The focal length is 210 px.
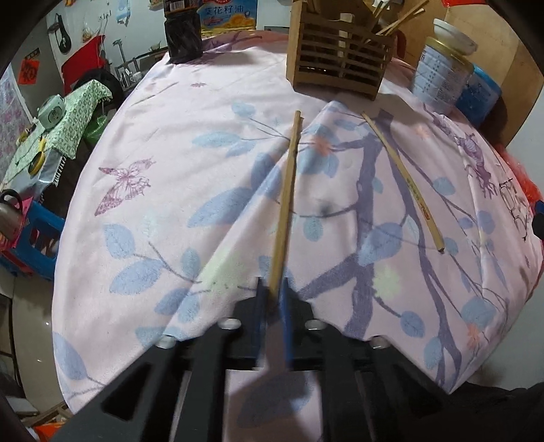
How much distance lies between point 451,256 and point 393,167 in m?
0.110

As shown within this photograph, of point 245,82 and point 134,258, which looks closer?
point 134,258

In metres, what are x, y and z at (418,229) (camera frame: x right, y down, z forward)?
(0.131, -0.002, 0.157)

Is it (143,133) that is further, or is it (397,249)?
(143,133)

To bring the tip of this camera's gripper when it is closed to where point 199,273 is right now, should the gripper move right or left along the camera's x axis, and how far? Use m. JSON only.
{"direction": "left", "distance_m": 0.048}

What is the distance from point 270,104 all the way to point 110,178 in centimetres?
20.1

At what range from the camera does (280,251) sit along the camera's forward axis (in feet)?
0.458

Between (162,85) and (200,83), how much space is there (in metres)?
0.074

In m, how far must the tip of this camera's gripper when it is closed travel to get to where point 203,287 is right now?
0.044

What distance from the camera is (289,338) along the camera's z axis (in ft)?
0.251

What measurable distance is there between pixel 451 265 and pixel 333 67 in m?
0.284

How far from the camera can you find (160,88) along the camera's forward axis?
246mm

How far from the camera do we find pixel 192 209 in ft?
0.495

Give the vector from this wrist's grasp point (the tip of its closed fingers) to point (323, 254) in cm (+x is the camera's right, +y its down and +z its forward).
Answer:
(3.5, -1.9, 1.1)

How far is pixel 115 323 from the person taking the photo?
0.341ft

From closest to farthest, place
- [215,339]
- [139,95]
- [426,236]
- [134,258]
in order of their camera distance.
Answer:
[215,339], [134,258], [426,236], [139,95]

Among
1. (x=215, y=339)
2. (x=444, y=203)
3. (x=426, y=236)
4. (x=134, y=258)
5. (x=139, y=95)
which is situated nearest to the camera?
(x=215, y=339)

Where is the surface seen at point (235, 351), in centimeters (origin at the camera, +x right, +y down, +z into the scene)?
(-1.4, 4.5, 7.0)

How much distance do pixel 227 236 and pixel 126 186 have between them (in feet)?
0.375

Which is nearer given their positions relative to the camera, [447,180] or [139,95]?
[447,180]

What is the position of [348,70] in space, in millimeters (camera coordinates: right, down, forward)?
(108, -231, 220)

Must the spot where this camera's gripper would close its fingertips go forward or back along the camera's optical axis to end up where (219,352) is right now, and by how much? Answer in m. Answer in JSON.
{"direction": "back", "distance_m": 0.067}

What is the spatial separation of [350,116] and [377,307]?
0.227 meters

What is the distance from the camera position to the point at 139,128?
0.193m

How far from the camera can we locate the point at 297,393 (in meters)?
0.095

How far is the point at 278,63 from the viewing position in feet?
1.012

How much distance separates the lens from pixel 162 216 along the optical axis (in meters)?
0.146
